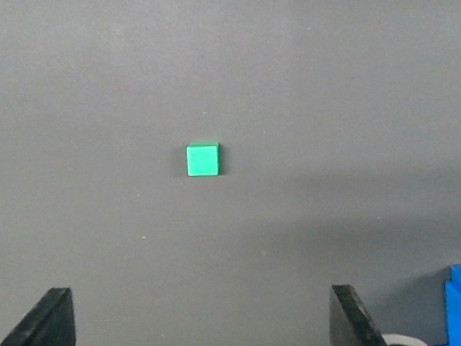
The gap from the gripper tips to the green cube is around 39cm.
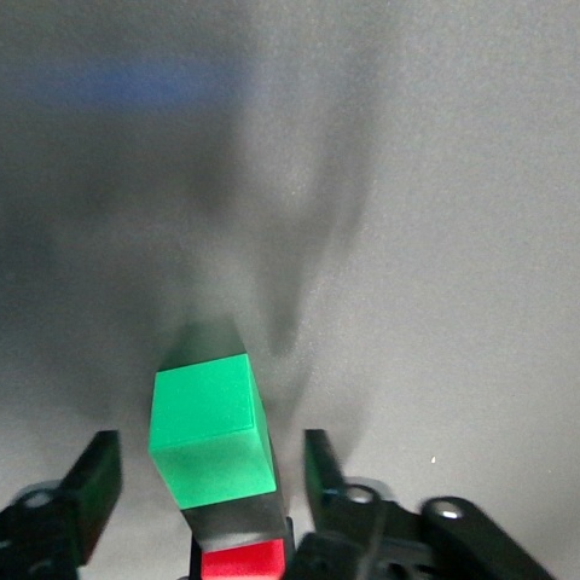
The gap from the gripper tips to the green cube is around 3cm.
